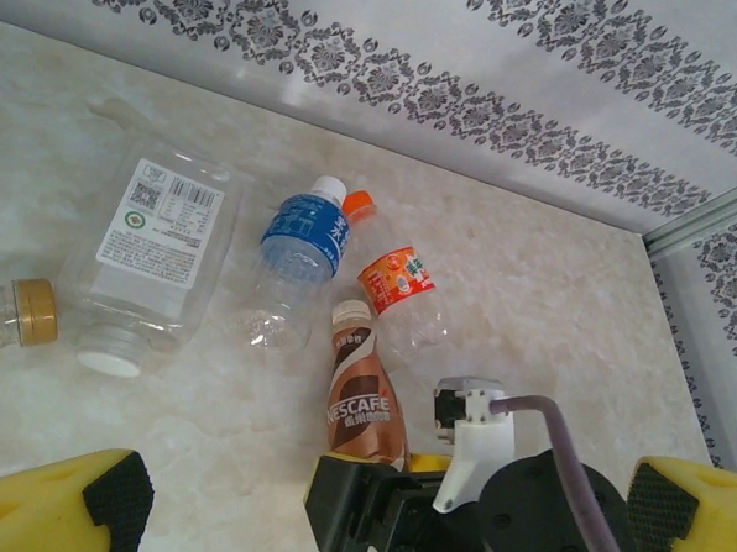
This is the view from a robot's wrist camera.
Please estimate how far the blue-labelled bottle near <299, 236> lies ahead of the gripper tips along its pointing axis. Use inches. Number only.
11.2
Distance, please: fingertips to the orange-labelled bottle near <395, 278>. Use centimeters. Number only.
32.3
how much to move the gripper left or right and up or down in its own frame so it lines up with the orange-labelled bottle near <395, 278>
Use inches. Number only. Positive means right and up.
0.3, -3.6
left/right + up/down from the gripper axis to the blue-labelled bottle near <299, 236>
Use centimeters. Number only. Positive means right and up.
-6.7, -4.7
